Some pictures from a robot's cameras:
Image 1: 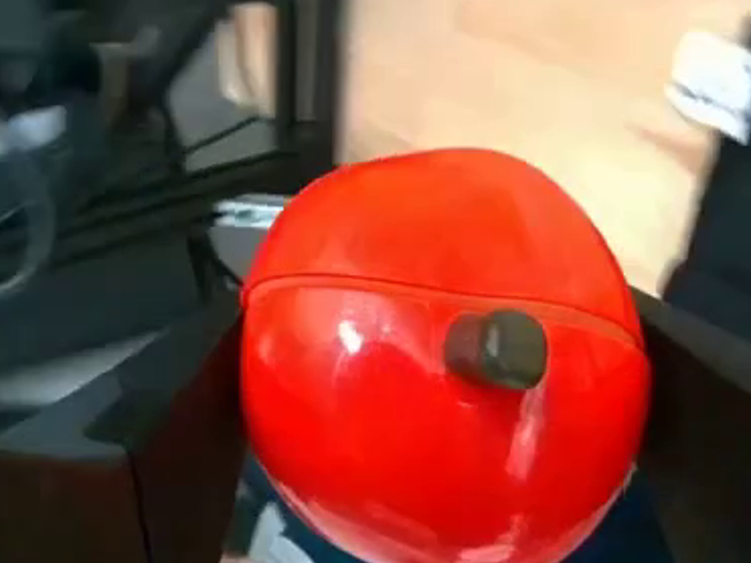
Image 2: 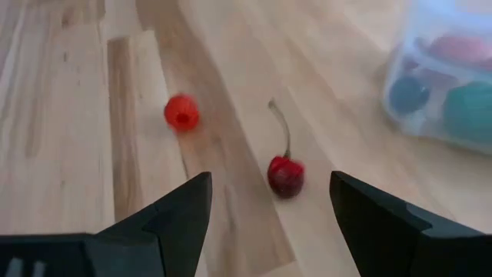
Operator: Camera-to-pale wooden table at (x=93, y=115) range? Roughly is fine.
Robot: 18 centimetres.
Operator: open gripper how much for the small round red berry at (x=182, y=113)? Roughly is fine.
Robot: 2 centimetres.
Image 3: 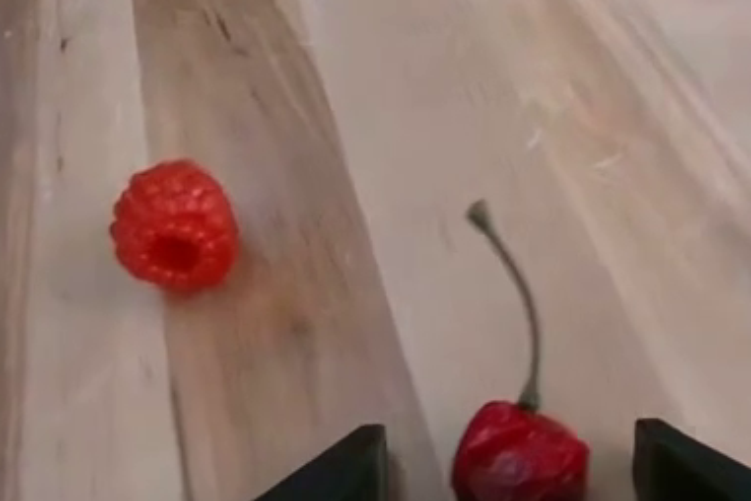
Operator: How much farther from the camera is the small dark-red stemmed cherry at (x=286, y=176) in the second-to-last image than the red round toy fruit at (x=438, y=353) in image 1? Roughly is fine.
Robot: 6 centimetres.
